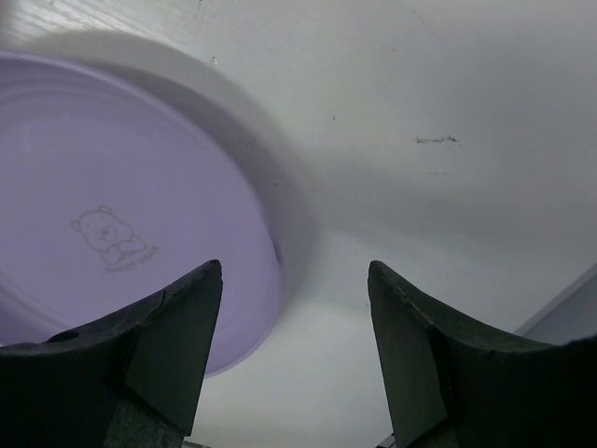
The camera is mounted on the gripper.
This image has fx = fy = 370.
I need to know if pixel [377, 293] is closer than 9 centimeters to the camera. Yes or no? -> no
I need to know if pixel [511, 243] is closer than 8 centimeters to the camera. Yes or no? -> no
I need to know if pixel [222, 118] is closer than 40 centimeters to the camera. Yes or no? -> yes
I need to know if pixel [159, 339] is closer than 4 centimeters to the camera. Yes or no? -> no
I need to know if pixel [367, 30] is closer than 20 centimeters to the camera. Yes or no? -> yes
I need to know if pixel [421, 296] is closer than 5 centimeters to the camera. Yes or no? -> no
